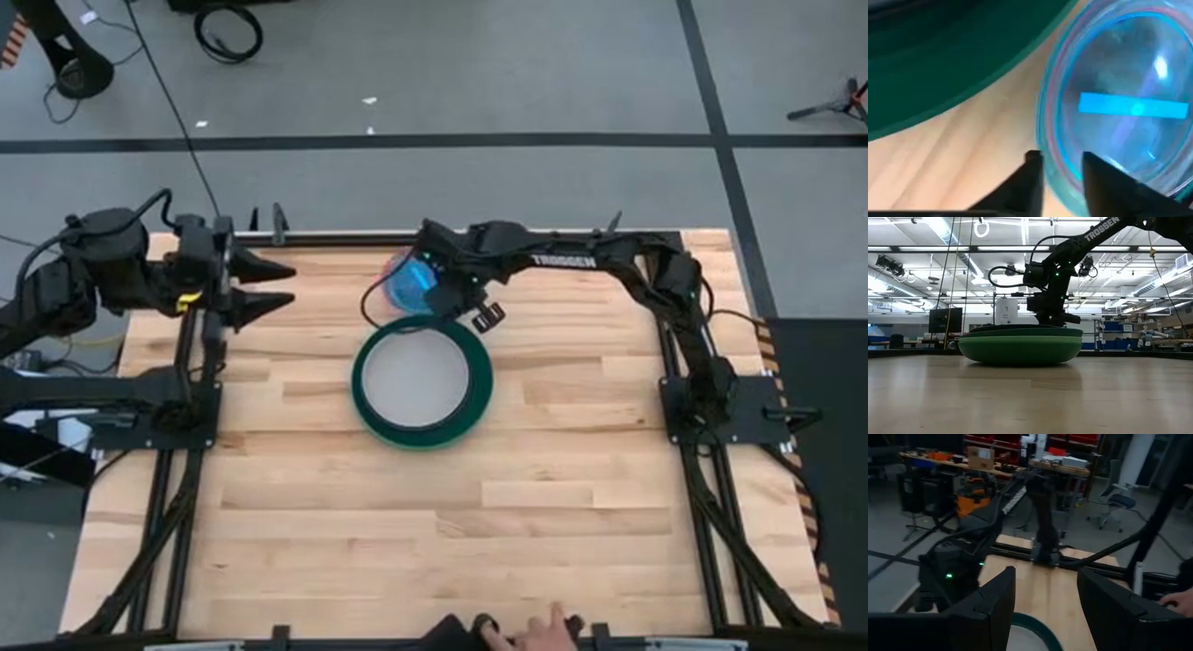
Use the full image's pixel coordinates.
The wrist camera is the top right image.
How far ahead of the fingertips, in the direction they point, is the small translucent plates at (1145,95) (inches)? 2.4
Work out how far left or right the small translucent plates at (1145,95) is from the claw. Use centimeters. 5.8 to the right
